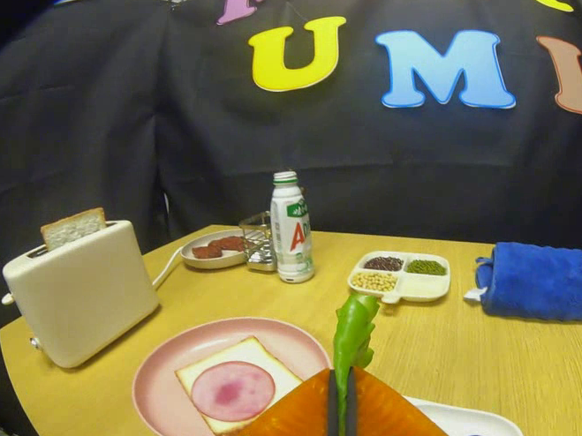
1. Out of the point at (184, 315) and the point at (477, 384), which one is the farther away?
the point at (184, 315)
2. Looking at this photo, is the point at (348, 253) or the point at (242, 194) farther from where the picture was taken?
the point at (242, 194)
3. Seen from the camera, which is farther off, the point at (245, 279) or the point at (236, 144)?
the point at (236, 144)
